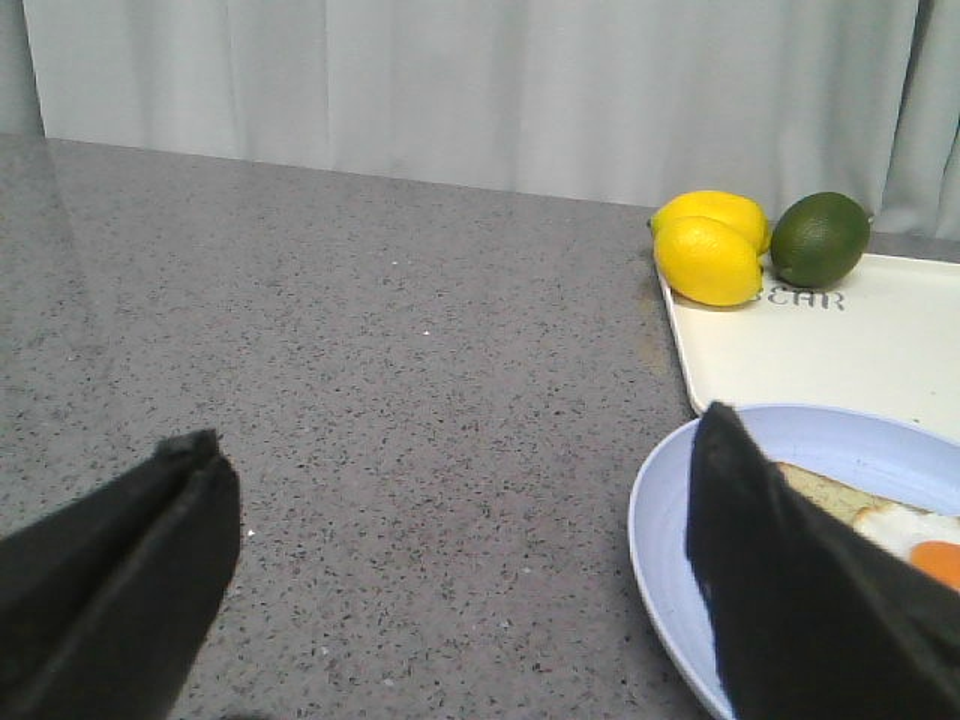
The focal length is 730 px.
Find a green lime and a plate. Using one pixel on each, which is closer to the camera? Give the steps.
Green lime: pixel (821, 236), depth ≈ 54.7 cm
Plate: pixel (891, 458), depth ≈ 38.9 cm
Depths: 38.9 < 54.7
Closer: plate
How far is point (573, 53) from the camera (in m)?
0.65
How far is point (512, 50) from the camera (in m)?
0.66
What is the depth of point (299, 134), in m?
0.71
